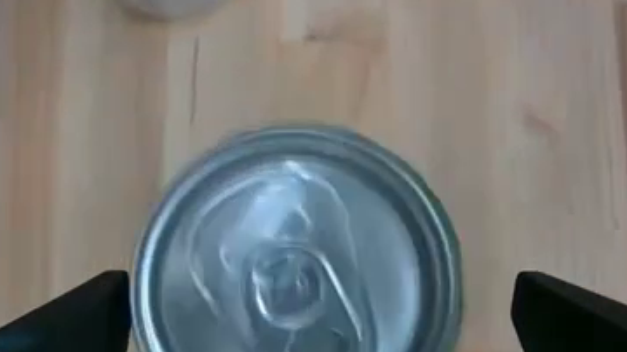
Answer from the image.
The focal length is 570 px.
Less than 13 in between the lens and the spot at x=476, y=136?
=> Yes.
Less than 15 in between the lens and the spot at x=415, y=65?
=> Yes.
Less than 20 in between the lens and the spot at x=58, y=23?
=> Yes.
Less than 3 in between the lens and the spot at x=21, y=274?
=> No.
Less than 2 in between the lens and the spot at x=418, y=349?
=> No.
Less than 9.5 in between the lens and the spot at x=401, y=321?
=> Yes.
